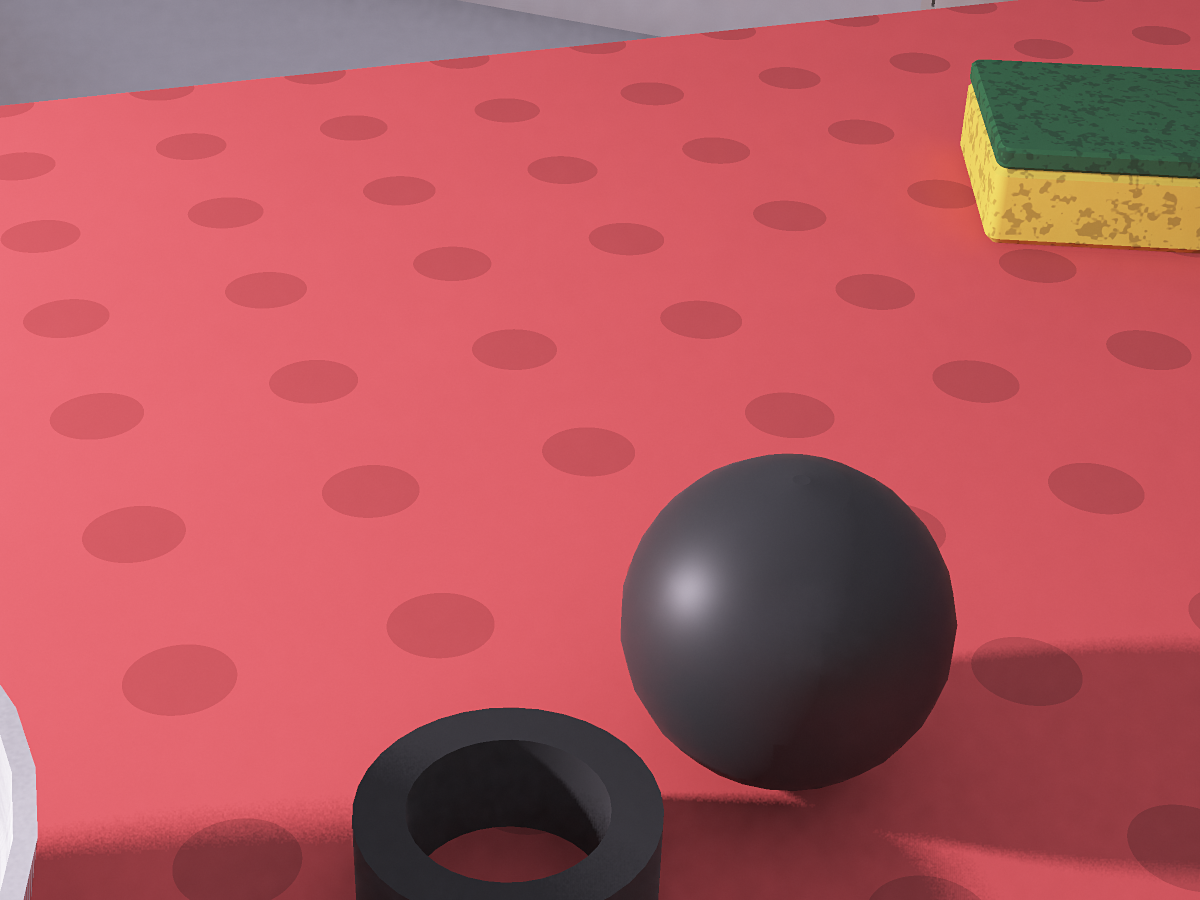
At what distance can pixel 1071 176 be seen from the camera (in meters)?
0.50

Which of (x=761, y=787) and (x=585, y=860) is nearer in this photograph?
(x=585, y=860)

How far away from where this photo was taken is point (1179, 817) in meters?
0.32

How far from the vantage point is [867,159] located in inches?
22.06

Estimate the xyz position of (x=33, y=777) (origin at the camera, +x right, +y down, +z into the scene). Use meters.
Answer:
(-0.074, 0.043, 0.239)

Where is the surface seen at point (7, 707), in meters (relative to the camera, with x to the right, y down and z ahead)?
(-0.081, 0.035, 0.250)

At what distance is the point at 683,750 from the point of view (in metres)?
0.31

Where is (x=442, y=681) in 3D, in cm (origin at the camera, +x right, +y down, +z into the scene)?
(-2.9, 4.3, 34.1)

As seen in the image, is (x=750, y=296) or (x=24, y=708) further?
(x=750, y=296)

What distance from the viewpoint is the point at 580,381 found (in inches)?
17.26

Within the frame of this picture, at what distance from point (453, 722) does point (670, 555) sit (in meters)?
0.04

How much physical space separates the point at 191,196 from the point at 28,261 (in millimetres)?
56

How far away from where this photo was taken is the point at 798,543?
28.8 centimetres

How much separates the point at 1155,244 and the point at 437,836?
0.30 metres

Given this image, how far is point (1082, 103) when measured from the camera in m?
0.53

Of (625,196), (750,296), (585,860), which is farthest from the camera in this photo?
(625,196)

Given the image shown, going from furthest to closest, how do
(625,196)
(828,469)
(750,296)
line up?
(625,196)
(750,296)
(828,469)

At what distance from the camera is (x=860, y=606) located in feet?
0.94

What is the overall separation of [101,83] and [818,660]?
2651mm

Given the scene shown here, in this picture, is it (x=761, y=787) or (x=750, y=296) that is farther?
(x=750, y=296)

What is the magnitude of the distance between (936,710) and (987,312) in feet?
0.54

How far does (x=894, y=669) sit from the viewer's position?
0.948 ft
